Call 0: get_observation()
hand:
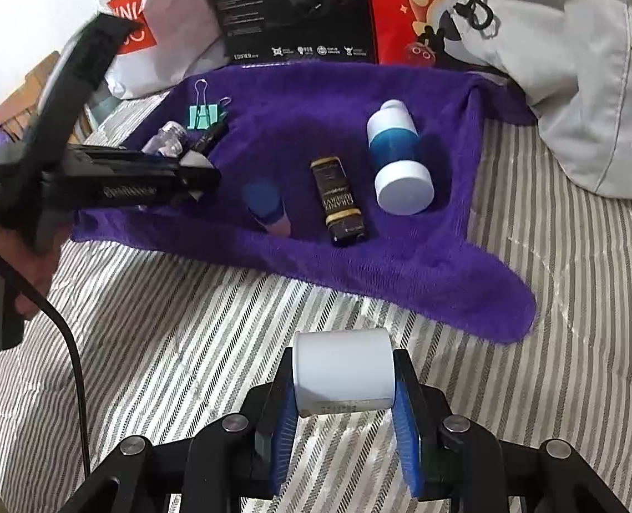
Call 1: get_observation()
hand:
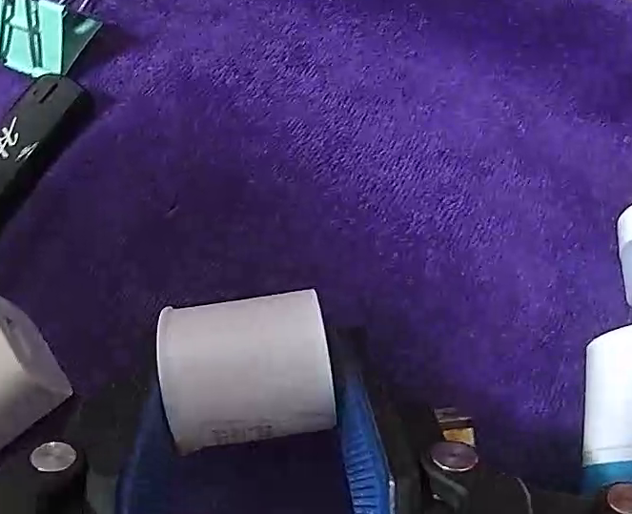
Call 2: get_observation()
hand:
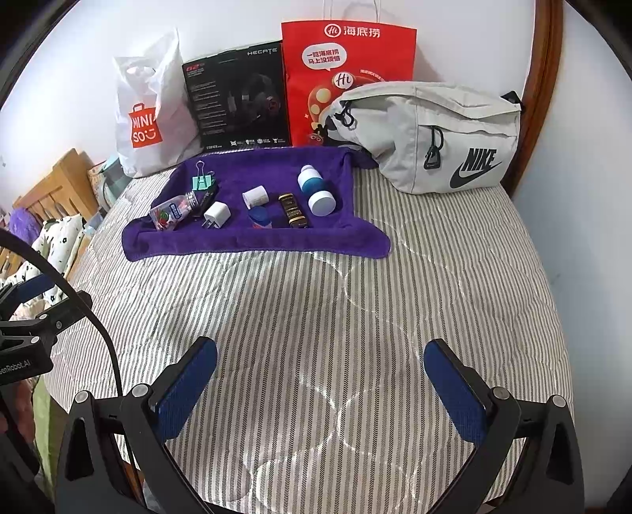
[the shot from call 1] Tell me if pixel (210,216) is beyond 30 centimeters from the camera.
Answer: no
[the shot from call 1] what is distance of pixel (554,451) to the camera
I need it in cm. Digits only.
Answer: 12.0
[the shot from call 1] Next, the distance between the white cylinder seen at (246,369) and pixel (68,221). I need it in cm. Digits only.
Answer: 7.7
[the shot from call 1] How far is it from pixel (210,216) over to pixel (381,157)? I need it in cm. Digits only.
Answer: 4.7
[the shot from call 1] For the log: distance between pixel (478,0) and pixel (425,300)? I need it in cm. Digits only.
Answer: 8.1
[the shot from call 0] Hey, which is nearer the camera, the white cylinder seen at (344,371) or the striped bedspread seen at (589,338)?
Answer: white cylinder
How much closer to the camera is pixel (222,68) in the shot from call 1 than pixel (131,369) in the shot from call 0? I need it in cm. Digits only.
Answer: 3.8
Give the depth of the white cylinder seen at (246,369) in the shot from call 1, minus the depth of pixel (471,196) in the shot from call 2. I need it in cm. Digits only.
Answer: -27.7
